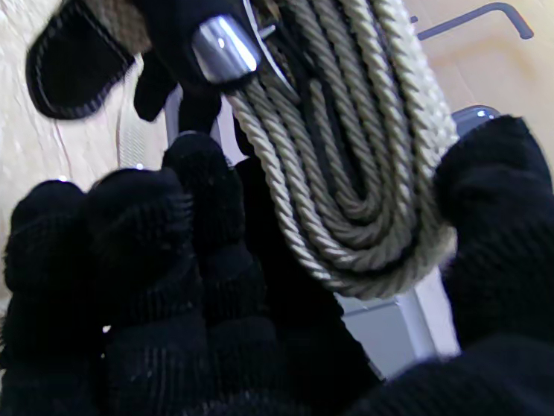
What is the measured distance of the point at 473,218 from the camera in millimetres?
77

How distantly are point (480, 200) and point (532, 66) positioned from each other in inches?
16.95

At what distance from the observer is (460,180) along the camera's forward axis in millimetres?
83

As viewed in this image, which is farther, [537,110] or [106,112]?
[106,112]

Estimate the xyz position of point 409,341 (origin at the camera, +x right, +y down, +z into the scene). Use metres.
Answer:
(0.119, 0.121, 0.391)

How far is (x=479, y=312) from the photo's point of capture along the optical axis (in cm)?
6.8

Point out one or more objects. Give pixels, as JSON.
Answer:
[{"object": "coil", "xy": [351, 145]}]

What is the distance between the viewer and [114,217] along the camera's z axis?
66 millimetres

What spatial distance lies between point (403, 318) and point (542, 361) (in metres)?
0.367

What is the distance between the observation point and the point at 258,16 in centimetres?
11.7

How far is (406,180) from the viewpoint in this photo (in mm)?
104

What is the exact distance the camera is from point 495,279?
6.7cm

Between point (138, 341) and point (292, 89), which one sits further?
point (292, 89)

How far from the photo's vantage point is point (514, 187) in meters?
0.075

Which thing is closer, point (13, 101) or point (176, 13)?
point (176, 13)

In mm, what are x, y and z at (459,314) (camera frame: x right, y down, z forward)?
(30, 17, 70)

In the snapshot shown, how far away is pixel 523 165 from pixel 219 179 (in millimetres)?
59

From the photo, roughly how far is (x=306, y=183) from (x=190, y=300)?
0.182 feet
